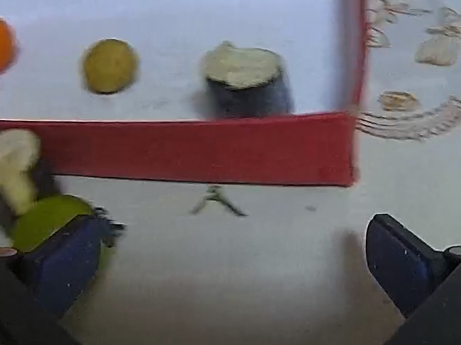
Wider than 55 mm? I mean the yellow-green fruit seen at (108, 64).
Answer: No
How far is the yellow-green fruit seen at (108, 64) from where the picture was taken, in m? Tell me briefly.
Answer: The distance from the camera to the yellow-green fruit seen at (108, 64) is 0.267 m.
